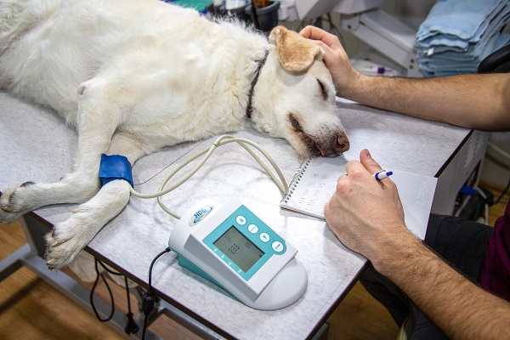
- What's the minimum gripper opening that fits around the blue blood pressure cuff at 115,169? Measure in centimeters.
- Around 4.9 centimeters
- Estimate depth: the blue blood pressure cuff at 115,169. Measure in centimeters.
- Around 105.5 centimeters
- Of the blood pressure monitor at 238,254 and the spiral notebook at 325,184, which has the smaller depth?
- The blood pressure monitor
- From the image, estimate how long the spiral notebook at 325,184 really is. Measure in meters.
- Around 0.207 meters
